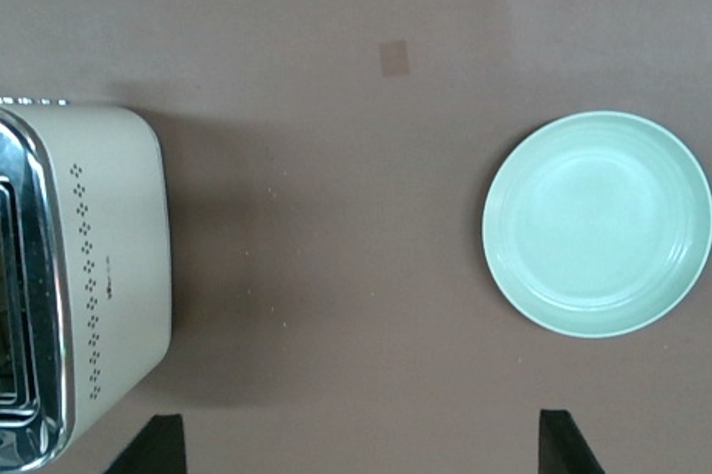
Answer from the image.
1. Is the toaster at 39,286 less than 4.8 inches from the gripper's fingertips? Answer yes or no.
No.
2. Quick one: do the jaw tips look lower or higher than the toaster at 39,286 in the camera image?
Lower.
